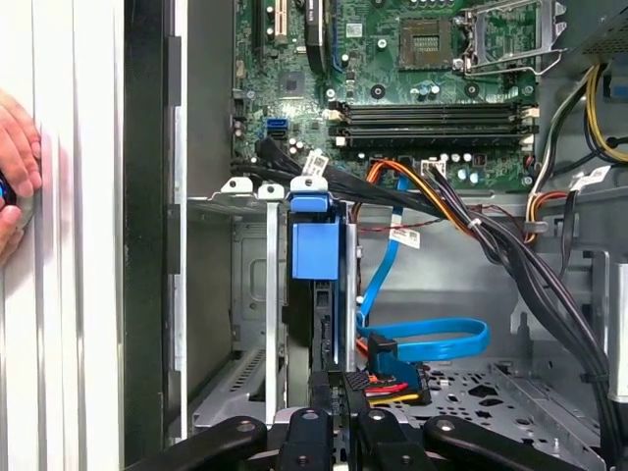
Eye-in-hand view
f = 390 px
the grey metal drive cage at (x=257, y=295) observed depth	341 mm
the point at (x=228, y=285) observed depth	331 mm
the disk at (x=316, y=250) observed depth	183 mm
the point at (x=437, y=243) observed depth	333 mm
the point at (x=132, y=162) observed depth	172 mm
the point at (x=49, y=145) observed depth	362 mm
